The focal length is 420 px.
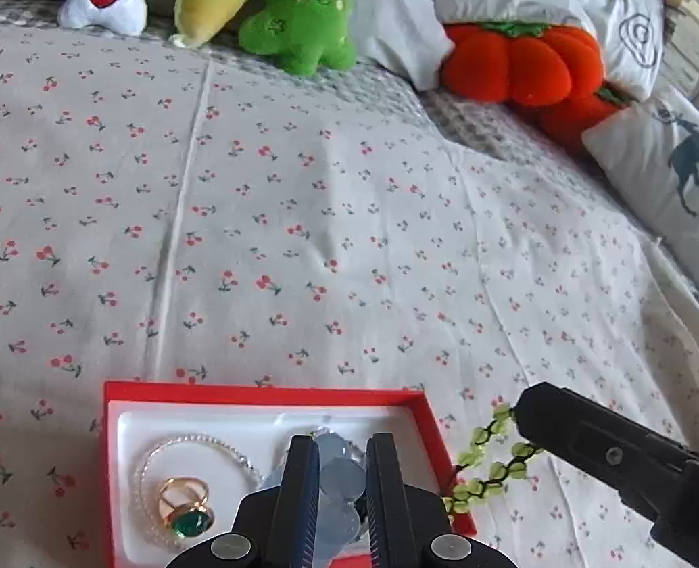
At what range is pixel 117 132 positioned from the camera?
38.4 cm

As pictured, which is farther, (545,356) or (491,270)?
(491,270)

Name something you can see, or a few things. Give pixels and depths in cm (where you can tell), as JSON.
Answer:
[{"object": "bed", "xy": [281, 210], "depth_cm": 42.0}, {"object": "pale blue bead bracelet", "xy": [332, 491]}, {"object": "green-stone ring", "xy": [186, 511]}, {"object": "red box", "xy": [268, 396], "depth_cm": 24.8}]

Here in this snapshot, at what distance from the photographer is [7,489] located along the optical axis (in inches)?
7.41

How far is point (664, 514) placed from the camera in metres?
0.082

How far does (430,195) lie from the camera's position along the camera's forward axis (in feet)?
1.681

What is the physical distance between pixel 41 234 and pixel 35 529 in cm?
20.3

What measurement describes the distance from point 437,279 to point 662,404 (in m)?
0.296

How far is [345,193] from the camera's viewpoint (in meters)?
0.456

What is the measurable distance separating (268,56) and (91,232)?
41.3 centimetres

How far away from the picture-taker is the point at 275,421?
0.253m

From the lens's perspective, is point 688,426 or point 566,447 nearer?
point 566,447

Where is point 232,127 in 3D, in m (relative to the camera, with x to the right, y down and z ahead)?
(-0.108, -0.146, 0.439)

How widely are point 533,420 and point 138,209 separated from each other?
32.6 centimetres

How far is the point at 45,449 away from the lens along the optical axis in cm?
21.4

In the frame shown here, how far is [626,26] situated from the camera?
3.052 ft

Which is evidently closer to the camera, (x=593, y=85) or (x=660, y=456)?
(x=660, y=456)

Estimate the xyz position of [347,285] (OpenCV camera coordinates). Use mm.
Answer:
(-2, 1, 392)
